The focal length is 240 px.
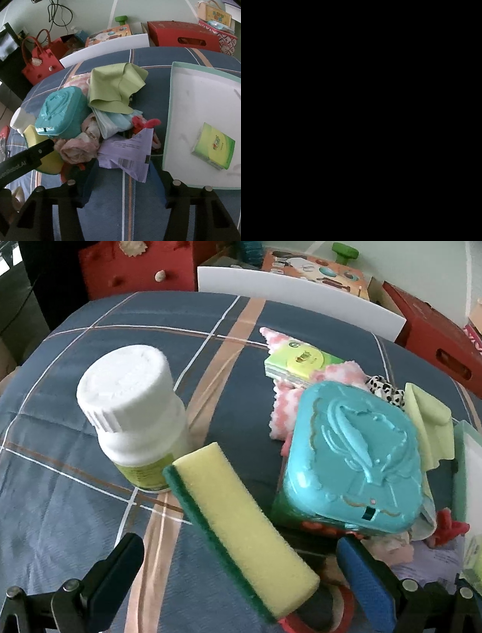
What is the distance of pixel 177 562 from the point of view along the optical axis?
0.144m

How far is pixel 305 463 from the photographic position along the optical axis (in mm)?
101

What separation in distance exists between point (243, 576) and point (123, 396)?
94 millimetres

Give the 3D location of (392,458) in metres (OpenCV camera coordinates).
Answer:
(0.077, 0.008, 0.101)

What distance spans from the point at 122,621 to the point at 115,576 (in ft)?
0.316

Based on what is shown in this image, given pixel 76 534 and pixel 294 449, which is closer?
pixel 294 449

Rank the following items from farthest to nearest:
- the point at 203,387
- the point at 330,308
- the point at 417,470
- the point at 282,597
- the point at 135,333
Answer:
1. the point at 330,308
2. the point at 135,333
3. the point at 203,387
4. the point at 417,470
5. the point at 282,597

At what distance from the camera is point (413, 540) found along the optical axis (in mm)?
125

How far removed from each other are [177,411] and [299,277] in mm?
447

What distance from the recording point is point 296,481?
10.1cm

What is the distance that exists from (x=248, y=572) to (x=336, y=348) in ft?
0.975

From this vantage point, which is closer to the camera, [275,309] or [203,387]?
[203,387]

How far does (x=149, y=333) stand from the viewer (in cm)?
27.3

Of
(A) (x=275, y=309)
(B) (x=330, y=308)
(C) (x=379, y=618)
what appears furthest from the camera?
(B) (x=330, y=308)

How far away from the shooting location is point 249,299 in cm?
34.8

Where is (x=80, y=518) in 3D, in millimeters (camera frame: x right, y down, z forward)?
(-133, 62, 151)

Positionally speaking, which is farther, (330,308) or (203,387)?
(330,308)

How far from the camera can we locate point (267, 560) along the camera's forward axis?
0.087 meters

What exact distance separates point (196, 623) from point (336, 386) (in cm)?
17.7

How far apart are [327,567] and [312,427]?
0.320ft

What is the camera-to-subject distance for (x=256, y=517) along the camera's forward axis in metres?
0.100

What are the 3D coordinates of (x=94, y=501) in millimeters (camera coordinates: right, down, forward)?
(-121, 50, 160)

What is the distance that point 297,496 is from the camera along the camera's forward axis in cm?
10.1
